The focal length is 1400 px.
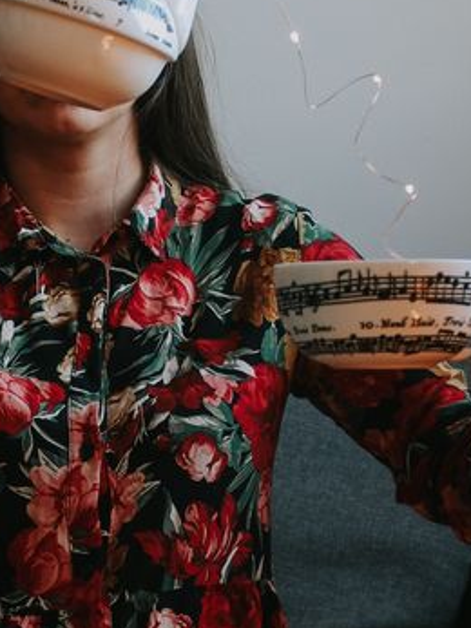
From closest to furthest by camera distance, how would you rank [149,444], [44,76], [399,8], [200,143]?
1. [44,76]
2. [149,444]
3. [200,143]
4. [399,8]

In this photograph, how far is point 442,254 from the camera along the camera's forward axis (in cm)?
175

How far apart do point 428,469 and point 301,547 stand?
17.1 inches

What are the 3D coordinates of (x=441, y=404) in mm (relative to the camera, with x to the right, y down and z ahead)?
(145, 64, 996)

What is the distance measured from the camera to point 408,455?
1012mm

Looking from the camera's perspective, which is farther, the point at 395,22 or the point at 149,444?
the point at 395,22

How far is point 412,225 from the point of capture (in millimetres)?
1737

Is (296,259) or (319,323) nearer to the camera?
(319,323)

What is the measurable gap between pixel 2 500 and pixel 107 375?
0.11m

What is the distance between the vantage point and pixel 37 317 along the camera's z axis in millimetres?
982

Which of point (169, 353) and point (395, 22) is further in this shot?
point (395, 22)

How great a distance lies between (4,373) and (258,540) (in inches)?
8.4

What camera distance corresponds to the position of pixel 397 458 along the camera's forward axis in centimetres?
102

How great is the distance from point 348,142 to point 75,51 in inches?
41.0

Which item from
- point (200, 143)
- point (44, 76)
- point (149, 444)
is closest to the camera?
point (44, 76)

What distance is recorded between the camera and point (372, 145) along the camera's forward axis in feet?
5.60

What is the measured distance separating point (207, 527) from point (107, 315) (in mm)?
165

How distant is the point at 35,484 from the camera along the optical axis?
3.05 ft

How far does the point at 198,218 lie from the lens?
1.08 metres

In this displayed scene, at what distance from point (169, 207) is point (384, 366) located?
1.14 ft

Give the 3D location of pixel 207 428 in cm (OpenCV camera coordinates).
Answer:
(-2, 8, 97)

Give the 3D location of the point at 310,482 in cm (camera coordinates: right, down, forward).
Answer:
(8, 17, 142)

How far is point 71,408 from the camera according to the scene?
0.95m
